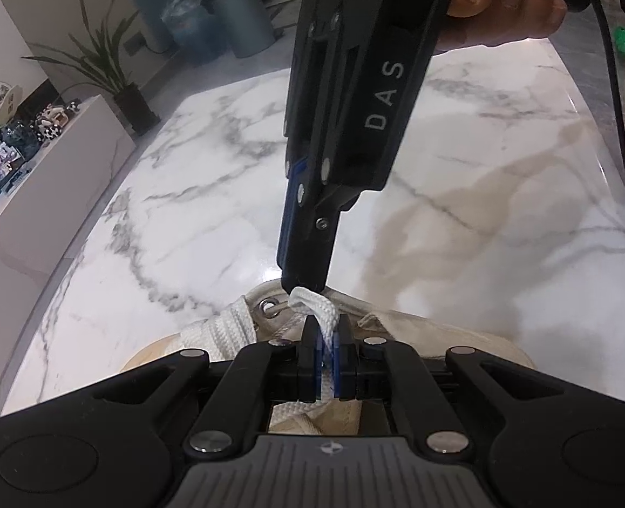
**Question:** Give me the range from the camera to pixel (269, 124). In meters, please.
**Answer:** Maybe 0.467 m.

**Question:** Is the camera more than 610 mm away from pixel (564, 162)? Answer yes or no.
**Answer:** No

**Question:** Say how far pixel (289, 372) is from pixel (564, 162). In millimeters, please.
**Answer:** About 286 mm apart.

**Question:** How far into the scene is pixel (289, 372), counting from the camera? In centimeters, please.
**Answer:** Maybe 11.3 cm.

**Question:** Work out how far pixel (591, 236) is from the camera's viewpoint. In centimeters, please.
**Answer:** That's 22.8 cm.

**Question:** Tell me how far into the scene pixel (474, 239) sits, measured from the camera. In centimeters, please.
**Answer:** Roughly 26.5 cm.

